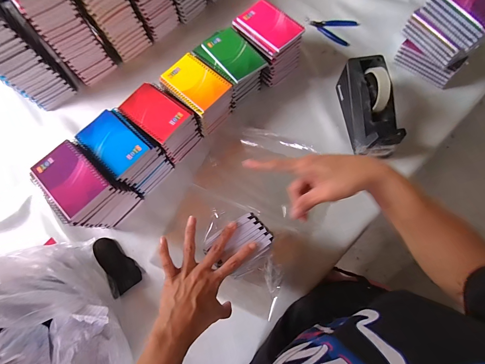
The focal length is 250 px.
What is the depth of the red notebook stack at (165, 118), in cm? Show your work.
Opposite edges: (134, 90), (194, 146)
Real size ≈ 18.0 cm
Apparent size = √((194 - 134)² + (146 - 90)²) = 82 px
Distance = focal length × real size / apparent size = 250 × 18.0 / 82 = 54.9 cm
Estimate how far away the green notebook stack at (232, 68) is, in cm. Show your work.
Opposite edges: (216, 32), (258, 90)
Real size ≈ 17.0 cm
Apparent size = √((258 - 216)² + (90 - 32)²) = 72 px
Distance = focal length × real size / apparent size = 250 × 17.0 / 72 = 59.0 cm
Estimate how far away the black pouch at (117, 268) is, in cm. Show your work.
Opposite edges: (101, 237), (126, 292)
Real size ≈ 11.8 cm
Apparent size = √((126 - 101)² + (292 - 237)²) = 60 px
Distance = focal length × real size / apparent size = 250 × 11.8 / 60 = 49.2 cm
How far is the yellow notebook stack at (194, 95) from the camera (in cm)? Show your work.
Opposite edges: (177, 61), (225, 119)
Real size ≈ 17.1 cm
Apparent size = √((225 - 177)² + (119 - 61)²) = 75 px
Distance = focal length × real size / apparent size = 250 × 17.1 / 75 = 57.0 cm
